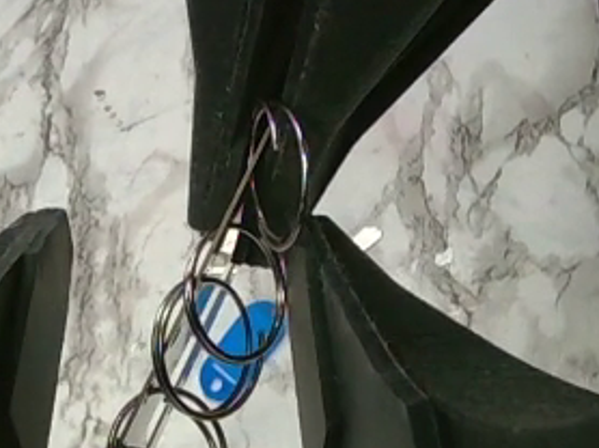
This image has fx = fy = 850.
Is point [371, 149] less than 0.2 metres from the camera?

no

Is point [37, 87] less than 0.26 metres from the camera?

no

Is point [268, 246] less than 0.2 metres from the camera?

yes

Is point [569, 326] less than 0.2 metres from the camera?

no

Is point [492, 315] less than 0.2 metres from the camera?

no

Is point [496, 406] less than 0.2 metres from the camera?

yes

